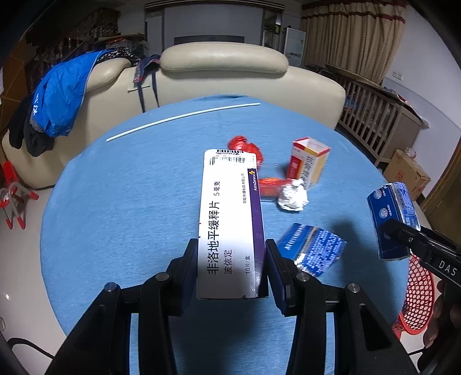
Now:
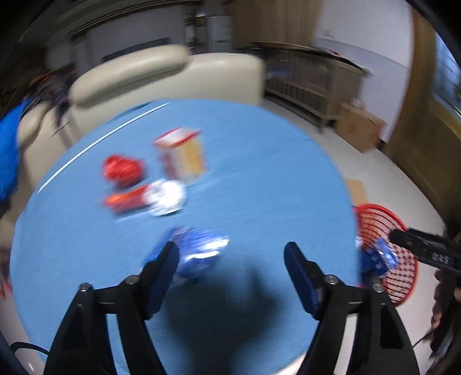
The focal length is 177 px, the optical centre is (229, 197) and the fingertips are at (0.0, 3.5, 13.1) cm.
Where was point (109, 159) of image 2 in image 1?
[236, 139]
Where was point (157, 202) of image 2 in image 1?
[290, 198]
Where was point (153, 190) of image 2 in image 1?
[291, 187]
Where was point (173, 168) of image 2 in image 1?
[298, 171]
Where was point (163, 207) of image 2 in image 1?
[294, 204]
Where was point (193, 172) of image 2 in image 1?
[311, 181]
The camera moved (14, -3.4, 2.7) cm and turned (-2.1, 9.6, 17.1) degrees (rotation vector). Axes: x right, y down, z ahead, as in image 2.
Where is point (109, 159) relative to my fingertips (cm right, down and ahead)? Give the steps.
Same point in image 1: (236, 139)
Lens distortion: too large to triangulate
Depth by eye ~ 24.4 cm
Right of the camera ~ -20.3 cm
Down from the camera ~ -6.4 cm
Offset = (right, down, depth) - fingertips = (-20.3, -6.4, 24.4) - (0.0, 3.5, 13.1) = (-20.3, -9.9, 11.3) cm
Is that point where the fingertips would close? no
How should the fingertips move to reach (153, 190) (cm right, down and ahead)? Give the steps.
Same point in image 1: (291, 187)
Lens distortion: too large to triangulate
Depth by eye ~ 22.1 cm
Right of the camera ~ -10.2 cm
Down from the camera ~ -0.9 cm
Offset = (right, down, depth) - fingertips = (-10.2, -0.9, 22.1) - (0.0, 3.5, 13.1) = (-10.2, -4.4, 9.0) cm
Is that point where the fingertips would close? no
